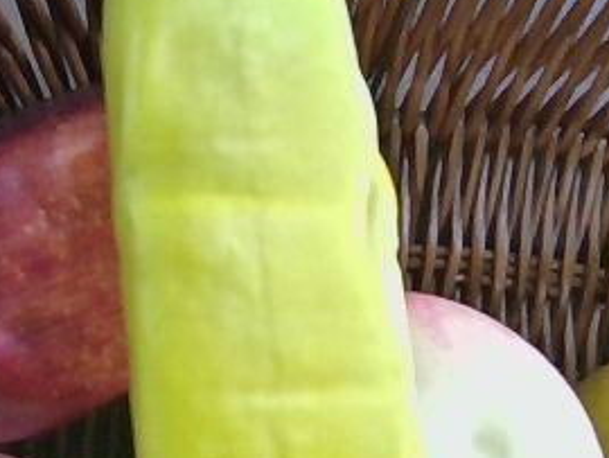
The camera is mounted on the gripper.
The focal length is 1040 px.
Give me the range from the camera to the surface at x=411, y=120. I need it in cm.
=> Looks like 23.9cm.
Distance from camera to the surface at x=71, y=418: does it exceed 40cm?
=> no
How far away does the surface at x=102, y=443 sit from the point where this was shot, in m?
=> About 0.226m.
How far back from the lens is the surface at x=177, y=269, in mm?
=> About 119mm from the camera.
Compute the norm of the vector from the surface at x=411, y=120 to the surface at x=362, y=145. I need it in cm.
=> 11.9cm or so.
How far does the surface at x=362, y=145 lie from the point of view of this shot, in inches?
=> That's 4.8in.
